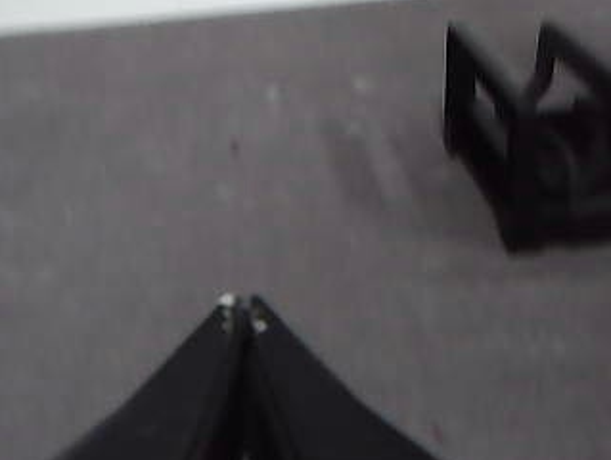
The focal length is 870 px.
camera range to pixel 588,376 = 14.3 in.
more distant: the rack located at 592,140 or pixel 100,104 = Pixel 100,104.
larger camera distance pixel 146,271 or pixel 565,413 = Pixel 146,271.
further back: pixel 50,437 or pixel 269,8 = Pixel 269,8.
